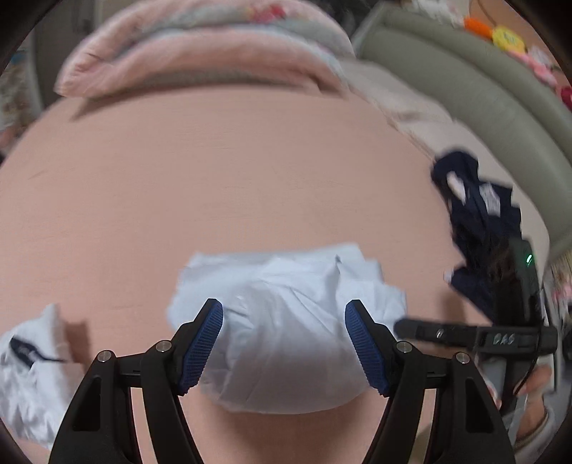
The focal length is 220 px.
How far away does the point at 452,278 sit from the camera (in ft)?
0.873

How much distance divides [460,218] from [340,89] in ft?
1.805

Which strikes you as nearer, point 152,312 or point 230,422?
point 230,422

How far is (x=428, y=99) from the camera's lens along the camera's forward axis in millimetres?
675

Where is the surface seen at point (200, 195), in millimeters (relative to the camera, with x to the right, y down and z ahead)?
(-113, -68, 287)

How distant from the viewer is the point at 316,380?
13.3 cm

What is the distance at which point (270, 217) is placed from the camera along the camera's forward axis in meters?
0.282

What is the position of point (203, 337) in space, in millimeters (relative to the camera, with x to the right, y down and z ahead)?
(-35, 42, 89)

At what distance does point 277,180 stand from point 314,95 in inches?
18.07

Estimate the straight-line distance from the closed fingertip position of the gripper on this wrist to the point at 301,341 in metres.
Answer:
0.034

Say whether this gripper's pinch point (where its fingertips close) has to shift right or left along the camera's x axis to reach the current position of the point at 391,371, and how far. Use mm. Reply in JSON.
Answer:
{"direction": "right", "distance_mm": 40}

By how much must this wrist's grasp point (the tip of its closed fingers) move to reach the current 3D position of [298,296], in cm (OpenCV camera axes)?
(1.2, 0.2, 2.5)

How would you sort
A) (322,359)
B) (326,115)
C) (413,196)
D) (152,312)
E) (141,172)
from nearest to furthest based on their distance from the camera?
(322,359)
(152,312)
(141,172)
(413,196)
(326,115)

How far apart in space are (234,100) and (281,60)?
6.85 inches

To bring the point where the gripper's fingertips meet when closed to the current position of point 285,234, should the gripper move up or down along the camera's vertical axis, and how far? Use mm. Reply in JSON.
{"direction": "up", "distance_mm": 47}

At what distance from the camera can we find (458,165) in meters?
0.412

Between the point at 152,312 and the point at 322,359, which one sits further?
the point at 152,312

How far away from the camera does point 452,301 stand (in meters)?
0.247

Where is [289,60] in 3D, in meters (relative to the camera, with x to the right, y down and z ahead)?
(0.021, -0.502, 0.444)

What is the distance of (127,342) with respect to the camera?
171 mm

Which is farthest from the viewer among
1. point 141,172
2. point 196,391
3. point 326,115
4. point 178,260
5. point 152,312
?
point 326,115

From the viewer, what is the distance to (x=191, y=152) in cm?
33.8

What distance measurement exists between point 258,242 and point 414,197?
310mm

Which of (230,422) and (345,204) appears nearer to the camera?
(230,422)

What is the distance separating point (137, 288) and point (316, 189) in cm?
27.8

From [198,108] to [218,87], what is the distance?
0.182 meters

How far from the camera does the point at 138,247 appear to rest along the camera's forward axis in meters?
0.232
